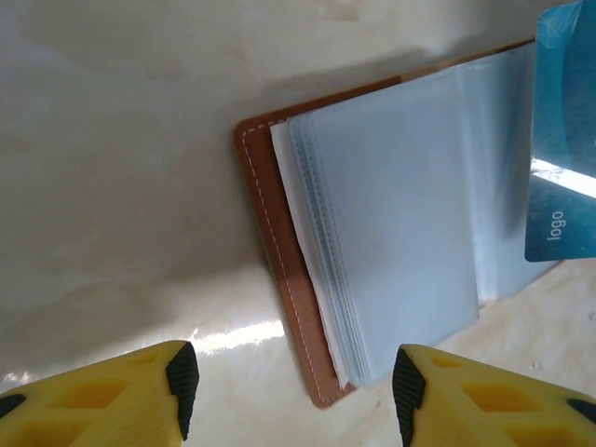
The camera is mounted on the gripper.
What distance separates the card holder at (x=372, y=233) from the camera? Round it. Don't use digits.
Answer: Twelve centimetres
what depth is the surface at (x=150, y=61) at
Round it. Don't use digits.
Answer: Nine centimetres
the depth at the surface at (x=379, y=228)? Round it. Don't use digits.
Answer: Twelve centimetres
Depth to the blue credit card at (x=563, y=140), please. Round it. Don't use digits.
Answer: Twelve centimetres
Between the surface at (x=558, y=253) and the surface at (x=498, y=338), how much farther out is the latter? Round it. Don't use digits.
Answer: Four centimetres
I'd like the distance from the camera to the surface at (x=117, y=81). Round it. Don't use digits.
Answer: Nine centimetres
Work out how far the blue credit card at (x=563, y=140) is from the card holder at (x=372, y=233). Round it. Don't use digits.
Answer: Seven centimetres
